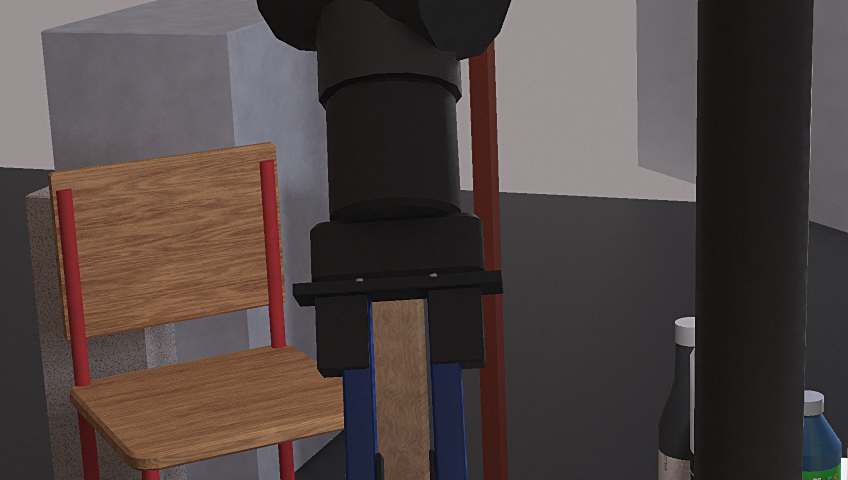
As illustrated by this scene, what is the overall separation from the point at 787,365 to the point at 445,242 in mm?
340

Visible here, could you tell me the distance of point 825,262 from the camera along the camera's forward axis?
17.402ft

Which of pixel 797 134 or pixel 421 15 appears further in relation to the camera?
pixel 797 134

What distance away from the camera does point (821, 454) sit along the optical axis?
153.0cm

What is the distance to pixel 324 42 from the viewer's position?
2.683 ft

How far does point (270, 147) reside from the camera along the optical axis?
3183 mm

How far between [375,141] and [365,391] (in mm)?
114

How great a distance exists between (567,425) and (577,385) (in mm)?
275

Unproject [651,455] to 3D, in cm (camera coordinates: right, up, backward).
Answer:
(50.9, -48.3, -388.0)

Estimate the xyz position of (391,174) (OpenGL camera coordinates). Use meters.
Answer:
(-0.015, 0.030, -0.785)

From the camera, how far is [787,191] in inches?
40.28

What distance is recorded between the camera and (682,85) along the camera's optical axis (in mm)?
6336

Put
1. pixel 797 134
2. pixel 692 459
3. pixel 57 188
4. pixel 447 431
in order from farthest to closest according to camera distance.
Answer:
pixel 57 188 → pixel 692 459 → pixel 797 134 → pixel 447 431

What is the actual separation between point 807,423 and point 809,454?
28mm

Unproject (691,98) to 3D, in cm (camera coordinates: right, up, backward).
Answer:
(97.2, 51.4, -629.7)

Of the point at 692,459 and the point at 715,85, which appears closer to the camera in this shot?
the point at 715,85

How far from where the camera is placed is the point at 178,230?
3137mm

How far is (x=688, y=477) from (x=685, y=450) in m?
0.025

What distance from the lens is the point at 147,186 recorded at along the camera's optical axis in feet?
10.145

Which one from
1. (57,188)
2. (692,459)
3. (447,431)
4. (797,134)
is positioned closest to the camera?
(447,431)

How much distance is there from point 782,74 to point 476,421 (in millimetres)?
3170

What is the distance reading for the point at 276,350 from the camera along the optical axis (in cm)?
325.5
